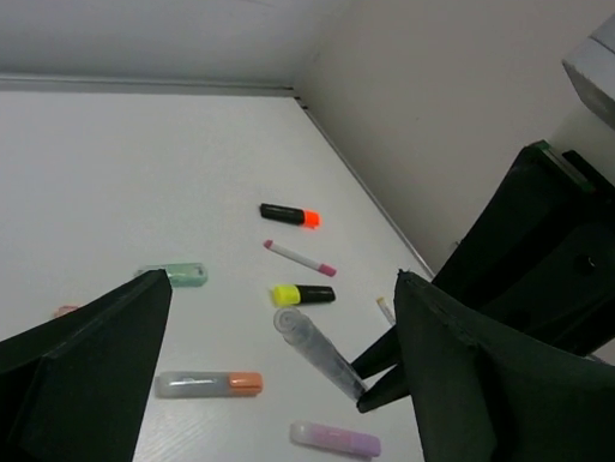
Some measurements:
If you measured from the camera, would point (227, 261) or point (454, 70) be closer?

point (227, 261)

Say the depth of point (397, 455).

approximately 59.6 cm

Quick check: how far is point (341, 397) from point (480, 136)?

approximately 55.5 cm

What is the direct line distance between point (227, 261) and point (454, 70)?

approximately 57.3 cm

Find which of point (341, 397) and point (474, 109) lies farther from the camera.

point (474, 109)

